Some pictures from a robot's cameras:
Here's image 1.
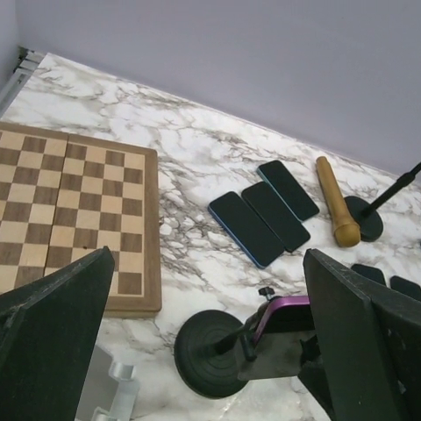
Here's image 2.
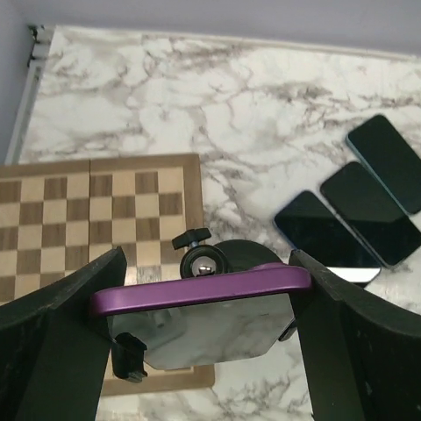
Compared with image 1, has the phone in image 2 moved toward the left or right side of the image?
Right.

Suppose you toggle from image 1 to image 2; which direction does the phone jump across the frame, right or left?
Right.

